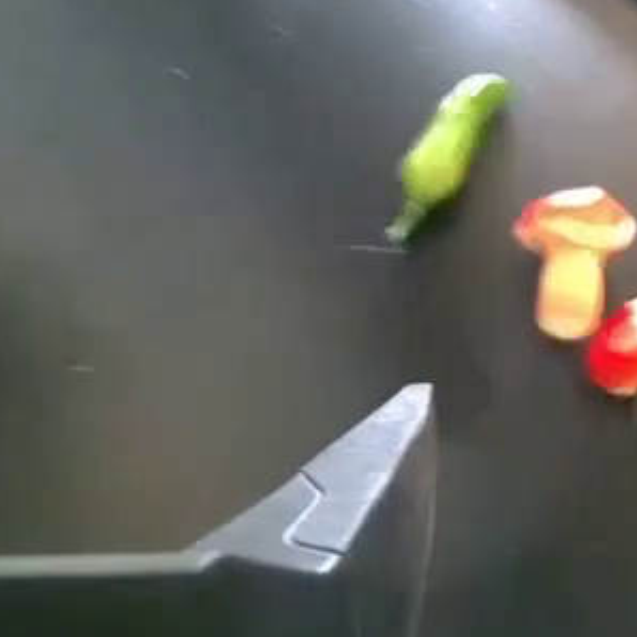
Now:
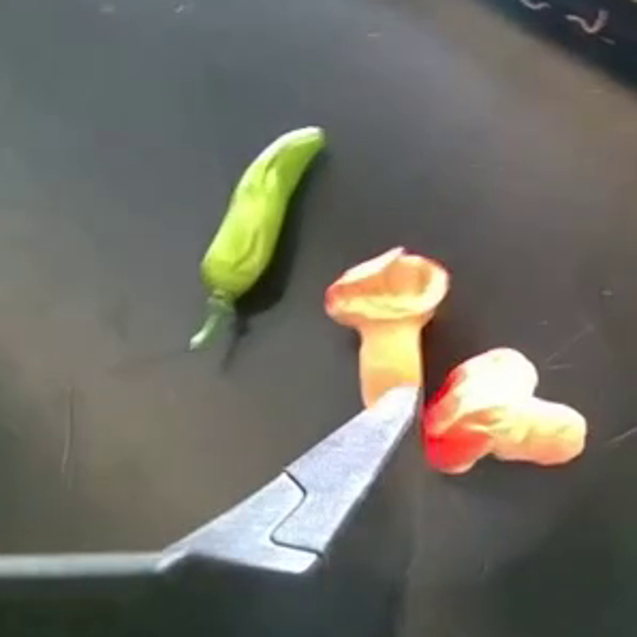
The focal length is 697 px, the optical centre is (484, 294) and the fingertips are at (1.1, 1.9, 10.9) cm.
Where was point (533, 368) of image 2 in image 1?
out of view
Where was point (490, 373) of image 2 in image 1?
out of view
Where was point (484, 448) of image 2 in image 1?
out of view
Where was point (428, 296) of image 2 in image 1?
[620, 232]
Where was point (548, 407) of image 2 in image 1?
out of view
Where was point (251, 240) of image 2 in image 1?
[449, 155]
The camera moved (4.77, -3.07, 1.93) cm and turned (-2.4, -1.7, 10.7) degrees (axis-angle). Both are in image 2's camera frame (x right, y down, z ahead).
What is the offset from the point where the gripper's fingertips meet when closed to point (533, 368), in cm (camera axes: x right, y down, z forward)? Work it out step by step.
Same point in image 1: out of view, so can't triangulate
Depth ≈ 15.3 cm
Right of the camera = (x − centre x) × depth / focal length = (533 − 484) × 15.3 / 697 = 1.1 cm
Down from the camera = (y − centre y) × depth / focal length = (368 − 294) × 15.3 / 697 = 1.6 cm
Offset = (right, down, depth) − fingertips = (1.1, 1.6, 15.3) − (1.1, 1.9, 10.9) = (0.0, -0.3, 4.4) cm
Between the fingers? no
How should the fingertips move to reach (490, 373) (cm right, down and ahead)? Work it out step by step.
Same point in image 1: out of view, so can't triangulate
Depth ≈ 14.7 cm
Right of the camera = (x − centre x) × depth / focal length = (490 − 484) × 14.7 / 697 = 0.1 cm
Down from the camera = (y − centre y) × depth / focal length = (373 − 294) × 14.7 / 697 = 1.7 cm
Offset = (right, down, depth) − fingertips = (0.1, 1.7, 14.7) − (1.1, 1.9, 10.9) = (-1.0, -0.2, 3.8) cm
Between the fingers? no
